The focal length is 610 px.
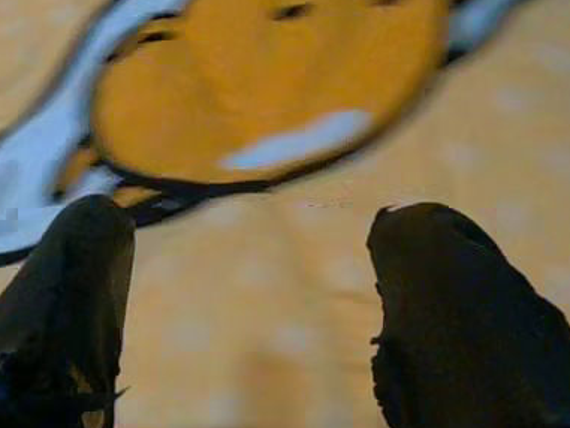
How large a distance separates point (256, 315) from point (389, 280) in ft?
0.283

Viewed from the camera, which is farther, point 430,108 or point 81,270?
point 430,108

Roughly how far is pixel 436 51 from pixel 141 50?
114 mm

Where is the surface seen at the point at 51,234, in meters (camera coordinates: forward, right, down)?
(0.085, -0.034, 0.003)

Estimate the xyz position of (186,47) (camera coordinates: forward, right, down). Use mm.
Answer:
(237, -40, -67)

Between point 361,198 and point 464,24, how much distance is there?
0.080 metres

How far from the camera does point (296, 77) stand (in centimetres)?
22.0

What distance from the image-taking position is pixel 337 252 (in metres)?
0.184

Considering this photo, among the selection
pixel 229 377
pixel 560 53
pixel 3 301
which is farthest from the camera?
pixel 560 53

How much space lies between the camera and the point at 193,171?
0.206 meters

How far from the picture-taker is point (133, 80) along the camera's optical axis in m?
0.231

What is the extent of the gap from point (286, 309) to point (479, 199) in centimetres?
6.6

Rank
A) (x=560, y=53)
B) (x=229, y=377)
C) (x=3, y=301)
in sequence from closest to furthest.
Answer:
1. (x=3, y=301)
2. (x=229, y=377)
3. (x=560, y=53)

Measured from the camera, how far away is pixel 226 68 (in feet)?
0.746

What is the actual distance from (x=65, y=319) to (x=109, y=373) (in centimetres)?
1.3

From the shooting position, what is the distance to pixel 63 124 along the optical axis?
22.6 cm

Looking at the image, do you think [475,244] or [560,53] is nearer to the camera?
[475,244]

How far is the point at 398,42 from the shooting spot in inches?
8.72

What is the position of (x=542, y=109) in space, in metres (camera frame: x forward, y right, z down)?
(0.203, 0.082, -0.034)

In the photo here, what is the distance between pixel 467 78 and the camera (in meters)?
0.210

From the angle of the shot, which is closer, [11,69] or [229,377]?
[229,377]

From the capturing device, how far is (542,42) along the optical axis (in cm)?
21.6

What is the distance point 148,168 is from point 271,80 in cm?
5.6
